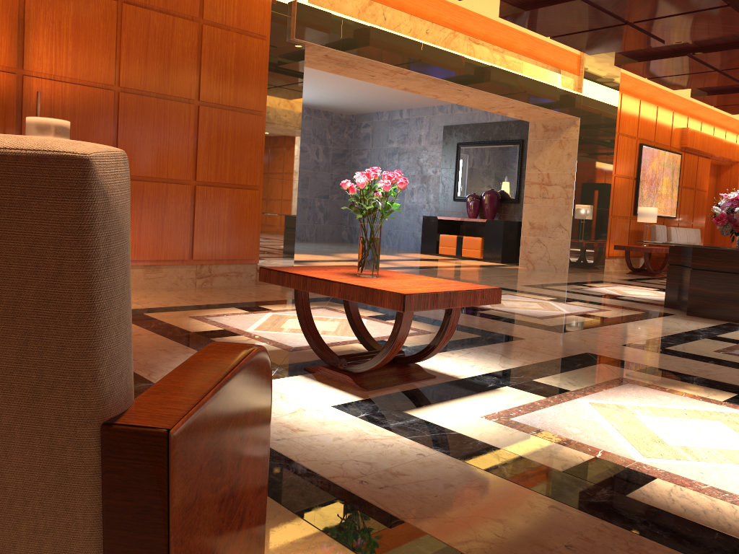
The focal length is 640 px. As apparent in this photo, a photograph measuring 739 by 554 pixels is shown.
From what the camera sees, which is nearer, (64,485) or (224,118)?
(64,485)

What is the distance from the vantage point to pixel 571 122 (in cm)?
1134

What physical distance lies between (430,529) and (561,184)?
10.4 metres

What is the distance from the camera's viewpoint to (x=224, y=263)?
6.76 metres

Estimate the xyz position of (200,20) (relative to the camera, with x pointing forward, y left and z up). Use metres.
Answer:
(6.35, 1.67, 2.30)

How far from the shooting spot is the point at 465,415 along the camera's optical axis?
9.41 ft

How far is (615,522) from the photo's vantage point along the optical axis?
6.30 ft

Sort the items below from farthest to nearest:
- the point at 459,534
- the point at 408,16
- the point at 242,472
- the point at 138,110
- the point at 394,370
the point at 408,16 > the point at 138,110 > the point at 394,370 > the point at 459,534 > the point at 242,472

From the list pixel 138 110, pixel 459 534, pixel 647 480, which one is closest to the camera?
pixel 459 534

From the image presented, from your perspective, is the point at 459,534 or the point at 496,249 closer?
the point at 459,534

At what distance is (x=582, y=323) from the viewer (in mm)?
5729

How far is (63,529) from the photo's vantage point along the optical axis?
3.06ft

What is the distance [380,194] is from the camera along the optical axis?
3.56m

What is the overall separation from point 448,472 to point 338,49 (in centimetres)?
614

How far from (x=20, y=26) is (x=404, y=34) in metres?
4.59

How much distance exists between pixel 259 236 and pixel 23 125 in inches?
100

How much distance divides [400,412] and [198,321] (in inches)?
92.8

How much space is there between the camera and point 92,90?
5.69 m

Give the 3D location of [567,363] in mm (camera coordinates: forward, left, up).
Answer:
(4048, -1254, -712)

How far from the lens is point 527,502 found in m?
2.02

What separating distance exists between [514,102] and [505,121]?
3.60 metres

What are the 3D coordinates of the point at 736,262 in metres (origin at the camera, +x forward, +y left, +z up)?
(6.34, -3.64, -0.11)

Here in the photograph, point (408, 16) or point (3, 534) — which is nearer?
point (3, 534)
